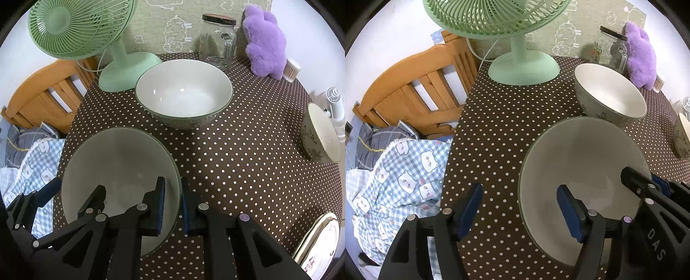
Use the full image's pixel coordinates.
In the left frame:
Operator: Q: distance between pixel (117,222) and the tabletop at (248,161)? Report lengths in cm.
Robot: 17.8 cm
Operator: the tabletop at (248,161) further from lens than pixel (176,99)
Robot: No
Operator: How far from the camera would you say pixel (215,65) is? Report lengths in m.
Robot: 0.244 m
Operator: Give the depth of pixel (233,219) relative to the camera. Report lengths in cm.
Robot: 6.7 cm
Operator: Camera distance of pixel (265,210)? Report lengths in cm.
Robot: 13.5 cm
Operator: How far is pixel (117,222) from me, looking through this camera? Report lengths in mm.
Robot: 64 mm
